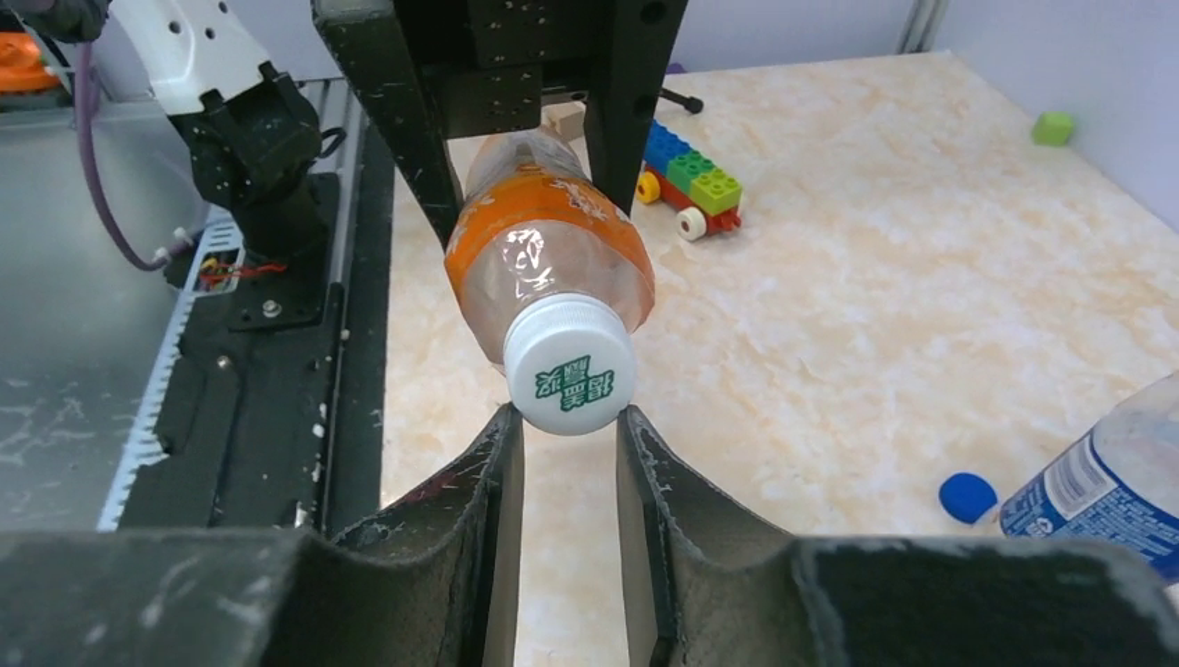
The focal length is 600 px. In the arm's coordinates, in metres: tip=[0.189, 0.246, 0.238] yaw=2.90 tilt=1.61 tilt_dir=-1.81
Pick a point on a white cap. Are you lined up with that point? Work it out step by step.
White cap: pixel (566, 343)
Going straight down, the gripper lands at: (573, 420)
Offset right in the picture ≈ -0.002 m
Offset up in the picture ≈ 0.005 m
Picture right, in the arm's axes = (cos(yaw), sin(yaw)) = (cos(2.90), sin(2.90)) = (-0.971, 0.239)
Picture up, in the arm's axes = (-sin(yaw), cos(yaw)) = (-0.239, -0.971)
Move = offset right × picture right + offset up × picture up = -0.002 × (-0.971, 0.239) + 0.005 × (-0.239, -0.971) = (0.001, -0.005) m
New position = tip + move = (0.189, 0.246) + (0.001, -0.005) = (0.190, 0.241) m
Length of the move = √(0.001² + (-0.005)²) = 0.005 m
Lined up (within 0.02 m)? 0.005 < 0.02, so yes
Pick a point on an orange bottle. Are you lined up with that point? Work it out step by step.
Orange bottle: pixel (551, 274)
Going straight down, the gripper lands at: (573, 420)
Offset right in the picture ≈ -0.007 m
Offset up in the picture ≈ 0.031 m
Picture right, in the arm's axes = (cos(yaw), sin(yaw)) = (cos(2.90), sin(2.90)) = (-0.971, 0.239)
Picture up, in the arm's axes = (-sin(yaw), cos(yaw)) = (-0.239, -0.971)
Move = offset right × picture right + offset up × picture up = -0.007 × (-0.971, 0.239) + 0.031 × (-0.239, -0.971) = (-0.001, -0.032) m
New position = tip + move = (0.189, 0.246) + (-0.001, -0.032) = (0.188, 0.214) m
Length of the move = √((-0.001)² + (-0.032)²) = 0.032 m
Lined up (within 0.02 m)? 0.032 ≥ 0.02, so no
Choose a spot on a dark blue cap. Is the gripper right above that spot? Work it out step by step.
Dark blue cap: pixel (968, 496)
Going straight down, the gripper lands at: (573, 420)
Offset right in the picture ≈ 0.244 m
Offset up in the picture ≈ 0.088 m (measured parallel to the ground, though from here the point appears below the landing spot)
Picture right, in the arm's axes = (cos(yaw), sin(yaw)) = (cos(2.90), sin(2.90)) = (-0.971, 0.239)
Picture up, in the arm's axes = (-sin(yaw), cos(yaw)) = (-0.239, -0.971)
Move = offset right × picture right + offset up × picture up = 0.244 × (-0.971, 0.239) + 0.088 × (-0.239, -0.971) = (-0.258, -0.027) m
New position = tip + move = (0.189, 0.246) + (-0.258, -0.027) = (-0.069, 0.219) m
Length of the move = √((-0.258)² + (-0.027)²) = 0.259 m
Lined up (within 0.02 m)? 0.259 ≥ 0.02, so no
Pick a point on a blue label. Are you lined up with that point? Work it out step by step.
Blue label: pixel (1074, 503)
Going straight down, the gripper lands at: (573, 420)
Offset right in the picture ≈ 0.213 m
Offset up in the picture ≈ 0.032 m (measured parallel to the ground, though from here the point appears below the landing spot)
Picture right, in the arm's axes = (cos(yaw), sin(yaw)) = (cos(2.90), sin(2.90)) = (-0.971, 0.239)
Picture up, in the arm's axes = (-sin(yaw), cos(yaw)) = (-0.239, -0.971)
Move = offset right × picture right + offset up × picture up = 0.213 × (-0.971, 0.239) + 0.032 × (-0.239, -0.971) = (-0.214, 0.020) m
New position = tip + move = (0.189, 0.246) + (-0.214, 0.020) = (-0.025, 0.266) m
Length of the move = √((-0.214)² + 0.020²) = 0.215 m
Lined up (within 0.02 m)? 0.215 ≥ 0.02, so no
